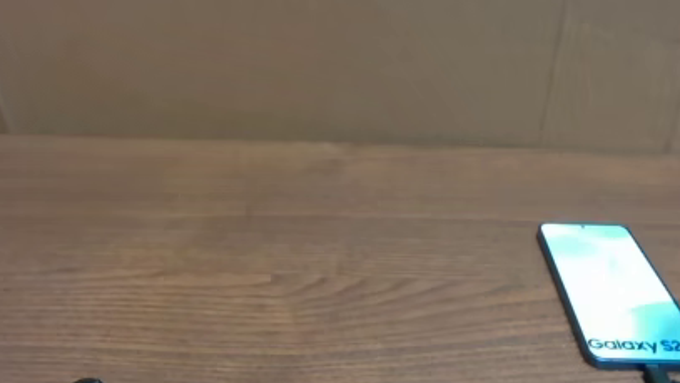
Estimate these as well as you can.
Looking through the camera, the spot at (35, 288) is about 40.0 cm away.
Given the spot at (169, 330) and the spot at (164, 201), the farther one from the lens is the spot at (164, 201).
The distance from the camera to the spot at (25, 358) is 33.9 cm.
